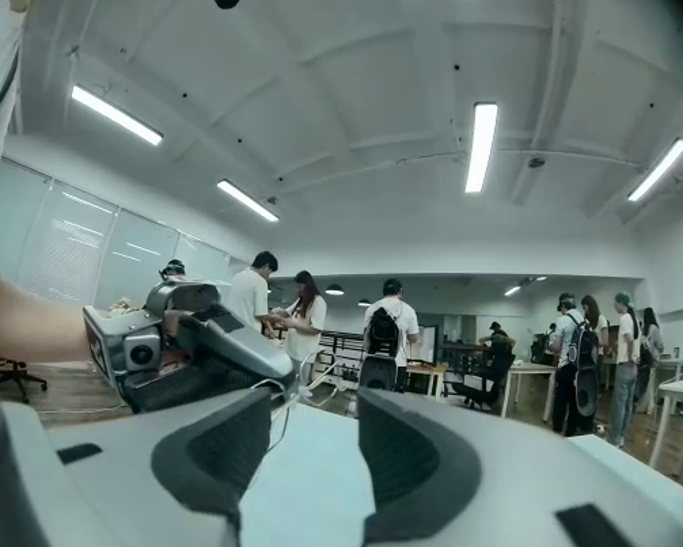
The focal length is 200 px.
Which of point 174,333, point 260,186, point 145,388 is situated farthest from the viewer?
point 260,186

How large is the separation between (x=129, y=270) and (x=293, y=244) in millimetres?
3410

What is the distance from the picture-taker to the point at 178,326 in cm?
14.2

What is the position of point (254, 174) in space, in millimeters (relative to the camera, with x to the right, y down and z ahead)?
(-1541, -1859, 3396)

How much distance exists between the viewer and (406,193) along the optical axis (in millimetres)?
3851

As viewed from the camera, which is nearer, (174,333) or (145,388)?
(145,388)

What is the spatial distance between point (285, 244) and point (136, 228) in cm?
318.2

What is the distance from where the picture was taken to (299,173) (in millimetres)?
3565

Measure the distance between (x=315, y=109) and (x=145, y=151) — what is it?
2999mm

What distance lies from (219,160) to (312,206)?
218.7 centimetres

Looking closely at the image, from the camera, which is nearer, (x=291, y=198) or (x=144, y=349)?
(x=144, y=349)

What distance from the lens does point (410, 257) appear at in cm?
360.6

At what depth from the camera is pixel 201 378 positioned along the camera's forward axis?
0.437 ft

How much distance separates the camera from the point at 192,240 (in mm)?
3437

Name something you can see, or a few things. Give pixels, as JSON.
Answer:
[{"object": "wire", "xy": [287, 418]}]

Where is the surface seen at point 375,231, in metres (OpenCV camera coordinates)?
(0.664, -0.818, 3.997)

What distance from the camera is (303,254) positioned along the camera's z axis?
4571mm

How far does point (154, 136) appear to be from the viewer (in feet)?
5.054
